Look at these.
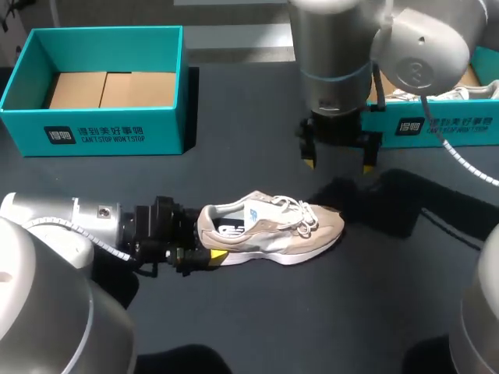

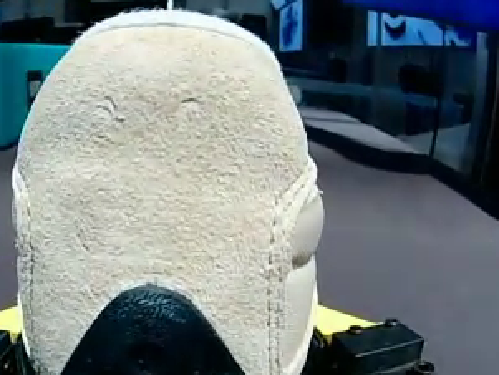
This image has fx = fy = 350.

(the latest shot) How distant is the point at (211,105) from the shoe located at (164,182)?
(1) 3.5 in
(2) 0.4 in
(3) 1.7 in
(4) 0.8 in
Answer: 4
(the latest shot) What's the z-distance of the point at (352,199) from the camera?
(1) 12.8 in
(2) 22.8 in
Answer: 1
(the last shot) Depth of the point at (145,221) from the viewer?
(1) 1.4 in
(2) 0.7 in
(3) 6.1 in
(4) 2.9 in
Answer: 4
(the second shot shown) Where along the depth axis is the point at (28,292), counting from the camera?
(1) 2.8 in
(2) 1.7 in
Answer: 1
